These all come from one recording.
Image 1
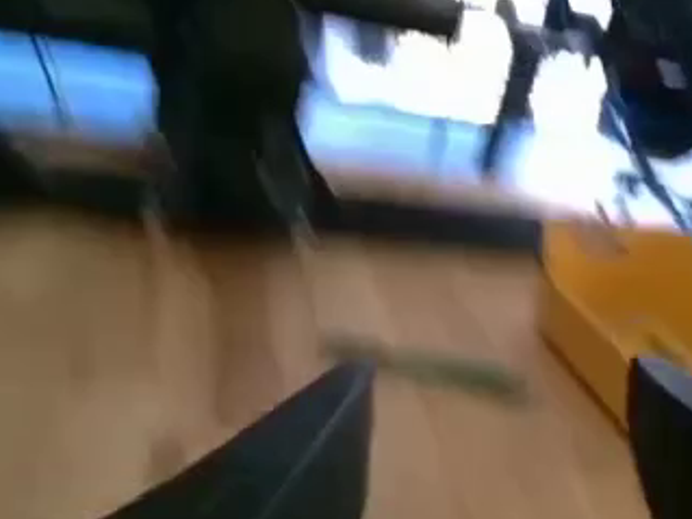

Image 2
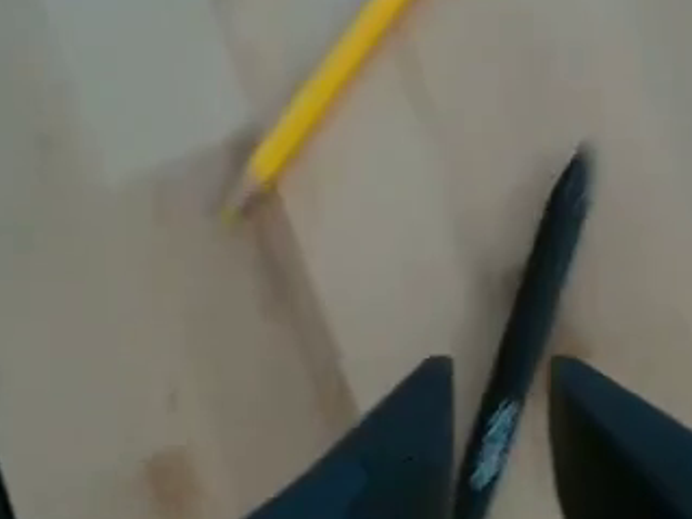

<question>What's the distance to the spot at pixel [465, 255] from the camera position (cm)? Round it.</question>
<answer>around 17 centimetres</answer>
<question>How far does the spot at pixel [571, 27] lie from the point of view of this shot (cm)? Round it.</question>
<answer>around 17 centimetres</answer>
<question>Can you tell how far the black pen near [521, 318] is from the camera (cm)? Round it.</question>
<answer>around 16 centimetres</answer>
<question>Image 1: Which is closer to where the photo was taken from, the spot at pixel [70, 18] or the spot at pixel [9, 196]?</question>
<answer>the spot at pixel [9, 196]</answer>
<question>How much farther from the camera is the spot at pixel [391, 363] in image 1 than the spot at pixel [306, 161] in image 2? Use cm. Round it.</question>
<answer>27 centimetres</answer>
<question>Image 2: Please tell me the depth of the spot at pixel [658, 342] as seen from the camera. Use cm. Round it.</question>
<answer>around 16 centimetres</answer>
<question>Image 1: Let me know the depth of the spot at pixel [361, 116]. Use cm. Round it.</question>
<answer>around 353 centimetres</answer>
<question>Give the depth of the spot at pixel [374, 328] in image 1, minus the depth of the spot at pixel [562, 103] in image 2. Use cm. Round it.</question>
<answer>32 centimetres</answer>
